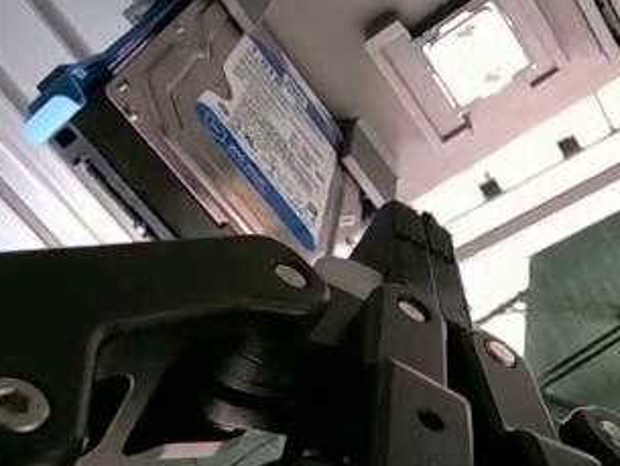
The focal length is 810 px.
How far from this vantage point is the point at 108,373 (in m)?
0.093

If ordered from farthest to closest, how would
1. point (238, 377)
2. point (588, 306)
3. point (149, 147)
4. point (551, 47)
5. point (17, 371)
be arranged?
point (588, 306)
point (551, 47)
point (149, 147)
point (238, 377)
point (17, 371)

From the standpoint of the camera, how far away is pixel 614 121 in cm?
35.8

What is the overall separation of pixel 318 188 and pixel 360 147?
0.186 ft

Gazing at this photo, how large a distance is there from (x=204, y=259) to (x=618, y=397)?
145.6 cm

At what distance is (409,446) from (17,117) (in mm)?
342

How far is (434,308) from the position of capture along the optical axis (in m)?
0.127

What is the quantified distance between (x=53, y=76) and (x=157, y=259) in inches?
4.81

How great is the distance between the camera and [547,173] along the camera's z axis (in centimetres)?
37.3

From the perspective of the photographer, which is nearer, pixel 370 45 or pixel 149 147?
pixel 149 147

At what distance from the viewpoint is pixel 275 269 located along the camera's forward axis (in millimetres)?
114

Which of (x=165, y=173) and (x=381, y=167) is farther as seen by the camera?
(x=381, y=167)

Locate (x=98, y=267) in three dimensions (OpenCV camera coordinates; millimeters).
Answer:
(-25, 4, 97)

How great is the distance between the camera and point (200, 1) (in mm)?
296

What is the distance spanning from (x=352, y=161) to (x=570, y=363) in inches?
43.77

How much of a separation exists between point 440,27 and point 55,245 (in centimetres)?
21.9

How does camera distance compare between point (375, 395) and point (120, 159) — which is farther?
point (120, 159)

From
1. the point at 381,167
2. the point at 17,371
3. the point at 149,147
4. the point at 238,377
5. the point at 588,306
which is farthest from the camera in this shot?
the point at 588,306

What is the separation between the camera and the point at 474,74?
33.4 centimetres

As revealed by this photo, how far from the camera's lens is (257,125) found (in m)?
0.278

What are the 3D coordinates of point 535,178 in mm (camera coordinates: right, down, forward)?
(106, -25, 375)

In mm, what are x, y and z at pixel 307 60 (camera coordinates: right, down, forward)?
(0, -72, 349)

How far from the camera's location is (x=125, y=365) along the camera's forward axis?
94mm
